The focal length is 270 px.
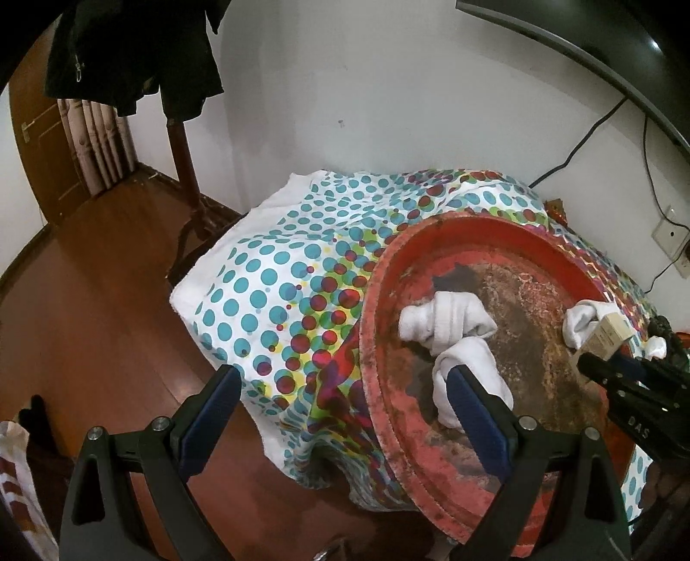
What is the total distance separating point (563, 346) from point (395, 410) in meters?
0.202

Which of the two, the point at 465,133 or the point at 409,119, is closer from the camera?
the point at 465,133

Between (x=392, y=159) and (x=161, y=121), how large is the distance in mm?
1421

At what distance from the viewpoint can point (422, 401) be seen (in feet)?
0.553

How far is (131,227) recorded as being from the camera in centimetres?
115.8

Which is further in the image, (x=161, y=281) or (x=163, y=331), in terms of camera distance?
(x=161, y=281)

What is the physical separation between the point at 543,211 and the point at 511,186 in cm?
7.0

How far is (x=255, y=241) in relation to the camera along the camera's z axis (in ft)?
1.352

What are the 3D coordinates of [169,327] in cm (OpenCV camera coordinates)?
(-64.8, 12.7, 83.0)

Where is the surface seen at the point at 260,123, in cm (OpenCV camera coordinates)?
(-25.6, -52.2, 67.2)

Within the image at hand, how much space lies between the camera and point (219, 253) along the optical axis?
1.362 ft

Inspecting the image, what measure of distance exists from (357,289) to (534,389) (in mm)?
266

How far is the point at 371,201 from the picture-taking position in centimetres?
53.5

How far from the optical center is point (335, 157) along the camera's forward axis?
0.624 m

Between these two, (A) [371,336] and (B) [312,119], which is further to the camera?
(B) [312,119]

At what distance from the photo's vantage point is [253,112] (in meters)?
0.655

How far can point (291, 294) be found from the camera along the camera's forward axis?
0.356 m
